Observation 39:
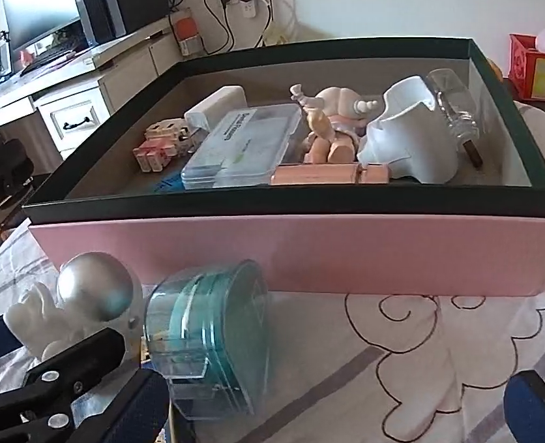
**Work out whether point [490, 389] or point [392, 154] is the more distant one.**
Point [392, 154].

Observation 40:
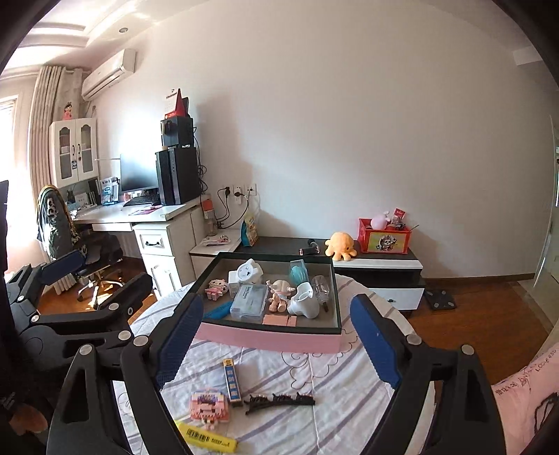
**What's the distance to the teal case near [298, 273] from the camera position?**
45.6cm.

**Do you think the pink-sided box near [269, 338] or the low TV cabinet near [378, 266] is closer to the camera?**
The pink-sided box.

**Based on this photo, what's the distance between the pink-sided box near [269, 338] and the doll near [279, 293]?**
11.8cm.

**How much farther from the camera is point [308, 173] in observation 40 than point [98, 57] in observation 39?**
43.1cm.

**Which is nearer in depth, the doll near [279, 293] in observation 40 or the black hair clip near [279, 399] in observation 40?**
The black hair clip.

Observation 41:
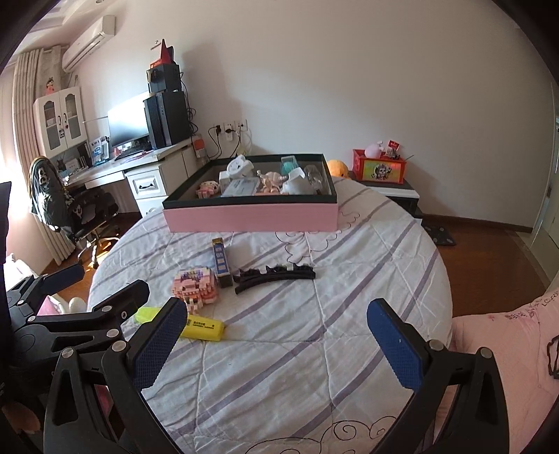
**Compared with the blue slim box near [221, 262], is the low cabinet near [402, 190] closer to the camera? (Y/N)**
N.

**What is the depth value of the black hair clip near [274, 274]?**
24.1cm.

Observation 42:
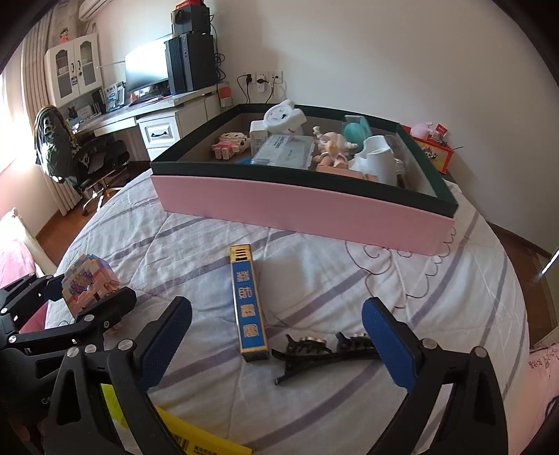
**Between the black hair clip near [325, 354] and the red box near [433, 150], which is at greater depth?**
The red box.

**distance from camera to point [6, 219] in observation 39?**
168.2cm.

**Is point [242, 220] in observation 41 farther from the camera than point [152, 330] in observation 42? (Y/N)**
Y.

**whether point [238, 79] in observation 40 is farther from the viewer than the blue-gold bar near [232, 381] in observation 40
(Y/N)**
Y.

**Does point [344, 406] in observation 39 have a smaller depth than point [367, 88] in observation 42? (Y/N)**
Y.

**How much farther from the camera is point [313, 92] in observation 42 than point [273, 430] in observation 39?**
91.2cm.

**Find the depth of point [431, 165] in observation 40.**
117.7cm.

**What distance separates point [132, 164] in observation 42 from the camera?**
181.2cm.

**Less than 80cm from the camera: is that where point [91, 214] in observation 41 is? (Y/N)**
N.

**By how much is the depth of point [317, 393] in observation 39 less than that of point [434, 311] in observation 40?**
106.6cm.

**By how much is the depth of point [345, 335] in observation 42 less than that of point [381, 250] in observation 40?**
113.2cm.

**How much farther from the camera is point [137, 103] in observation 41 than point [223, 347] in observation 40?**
80.7cm.

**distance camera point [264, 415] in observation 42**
8.8cm.

